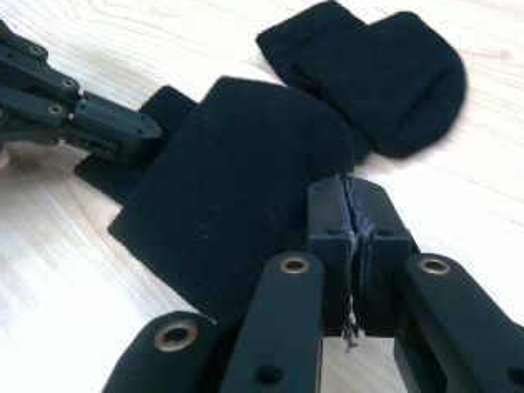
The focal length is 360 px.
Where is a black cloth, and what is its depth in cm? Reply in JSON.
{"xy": [213, 210], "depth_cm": 13.8}
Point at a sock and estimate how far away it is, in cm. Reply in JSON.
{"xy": [112, 177], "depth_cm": 19.0}
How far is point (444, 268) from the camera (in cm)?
7.1
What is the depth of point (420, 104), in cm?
19.1
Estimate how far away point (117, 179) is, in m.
0.190
